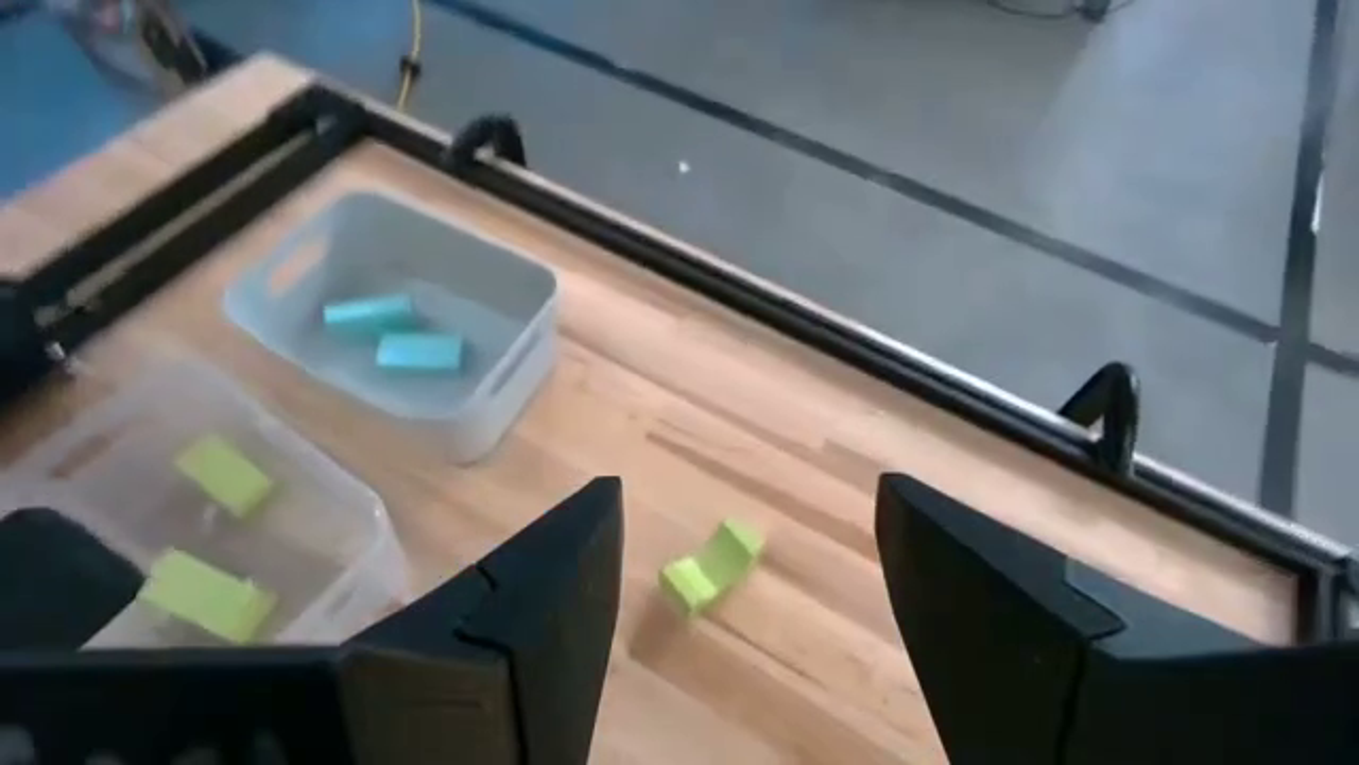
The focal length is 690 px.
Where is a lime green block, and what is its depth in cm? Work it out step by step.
Location: (192, 587)
Endpoints: (151, 571), (261, 622)
Size in pixels = sqrt((261 - 151)^2 + (622 - 571)^2) = 121 px
True size ≈ 6.8 cm
Depth = focal length * true size / size in pixels = 690 * 6.8 / 121 = 38.8 cm
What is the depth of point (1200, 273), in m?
1.870
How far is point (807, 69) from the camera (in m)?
2.280
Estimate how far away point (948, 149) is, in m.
2.094
